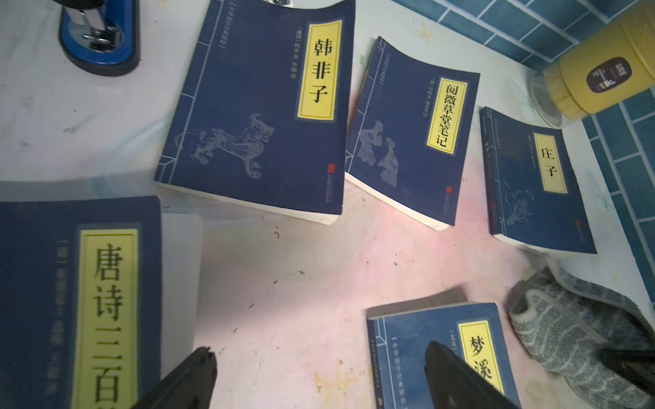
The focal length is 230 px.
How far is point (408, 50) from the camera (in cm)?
30.0
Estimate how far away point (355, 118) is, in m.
0.221
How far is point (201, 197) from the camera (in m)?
0.162
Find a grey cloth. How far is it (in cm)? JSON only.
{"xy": [569, 317], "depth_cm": 24.9}
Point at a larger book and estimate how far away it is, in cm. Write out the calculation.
Position in the image: (256, 142)
Opposite edges: (178, 101), (347, 112)
Size in pixels = √((347 − 178)² + (112 − 101)²) = 169 px
True size ≈ 12.7 cm
Distance from the camera = focal length × true size ÷ size in pixels = 230 × 12.7 ÷ 169 = 17.3 cm
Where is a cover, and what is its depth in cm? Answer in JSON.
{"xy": [408, 141], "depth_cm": 24.0}
